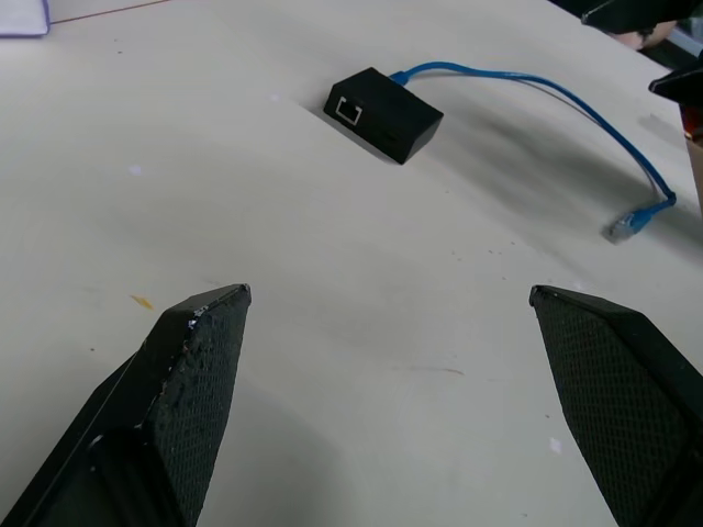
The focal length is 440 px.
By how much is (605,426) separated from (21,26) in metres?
0.26

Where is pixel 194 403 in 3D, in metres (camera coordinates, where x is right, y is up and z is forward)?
(-0.025, -0.022, 0.069)

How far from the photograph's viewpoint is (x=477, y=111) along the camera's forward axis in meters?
0.31

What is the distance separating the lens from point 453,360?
16.0 cm

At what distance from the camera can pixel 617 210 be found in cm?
30.0

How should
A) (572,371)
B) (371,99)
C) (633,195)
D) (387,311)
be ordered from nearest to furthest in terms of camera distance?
(572,371) → (387,311) → (371,99) → (633,195)

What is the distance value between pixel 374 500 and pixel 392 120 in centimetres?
18.5

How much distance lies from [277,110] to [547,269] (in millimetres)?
168

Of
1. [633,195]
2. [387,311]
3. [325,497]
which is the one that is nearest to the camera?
[325,497]

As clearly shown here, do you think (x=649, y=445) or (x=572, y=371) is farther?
(x=572, y=371)

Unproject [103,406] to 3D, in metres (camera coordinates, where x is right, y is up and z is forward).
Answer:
(-0.034, -0.020, 0.059)

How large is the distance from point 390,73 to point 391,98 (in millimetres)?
67

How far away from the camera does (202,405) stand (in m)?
0.07

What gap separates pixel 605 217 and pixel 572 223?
3.7 centimetres

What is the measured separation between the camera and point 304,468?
0.386ft

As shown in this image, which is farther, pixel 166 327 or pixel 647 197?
pixel 647 197

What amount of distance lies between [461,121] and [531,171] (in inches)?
2.27

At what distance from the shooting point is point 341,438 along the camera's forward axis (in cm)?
12.9

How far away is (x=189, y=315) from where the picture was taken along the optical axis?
0.242 ft

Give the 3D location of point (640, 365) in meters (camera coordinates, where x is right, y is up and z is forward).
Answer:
(0.044, -0.015, 0.065)

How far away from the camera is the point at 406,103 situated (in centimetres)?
25.0

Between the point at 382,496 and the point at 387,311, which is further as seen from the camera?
the point at 387,311

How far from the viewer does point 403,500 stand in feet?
0.41
